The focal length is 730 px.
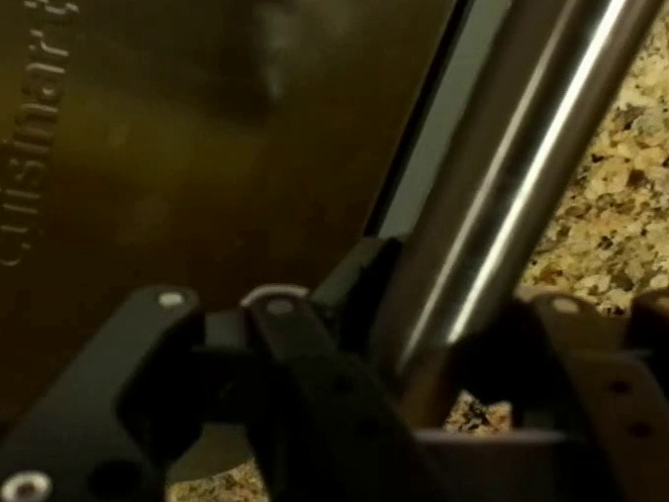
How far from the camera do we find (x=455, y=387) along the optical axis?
136mm

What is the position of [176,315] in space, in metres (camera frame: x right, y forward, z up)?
(-0.026, 0.119, -0.011)

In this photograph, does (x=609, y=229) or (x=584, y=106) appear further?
(x=609, y=229)

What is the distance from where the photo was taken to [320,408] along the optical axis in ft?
0.302

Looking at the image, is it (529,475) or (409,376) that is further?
(409,376)

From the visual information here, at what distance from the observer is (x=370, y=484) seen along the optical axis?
0.080 meters

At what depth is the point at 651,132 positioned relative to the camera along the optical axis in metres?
0.402

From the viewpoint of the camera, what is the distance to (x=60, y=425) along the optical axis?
0.092m

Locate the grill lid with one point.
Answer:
(94, 126)

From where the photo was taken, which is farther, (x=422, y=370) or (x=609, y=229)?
(x=609, y=229)

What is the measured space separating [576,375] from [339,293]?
1.85 inches

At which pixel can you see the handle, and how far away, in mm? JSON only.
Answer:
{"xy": [544, 107], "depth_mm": 113}

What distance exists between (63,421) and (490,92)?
80 millimetres

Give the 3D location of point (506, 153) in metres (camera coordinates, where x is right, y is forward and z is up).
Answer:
(0.027, 0.117, 0.015)

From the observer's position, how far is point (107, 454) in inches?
3.43

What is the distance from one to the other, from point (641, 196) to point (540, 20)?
0.340 meters

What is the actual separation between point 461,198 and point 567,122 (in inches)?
0.79

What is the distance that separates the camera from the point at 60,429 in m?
0.091

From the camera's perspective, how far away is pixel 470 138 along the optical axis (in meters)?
0.120
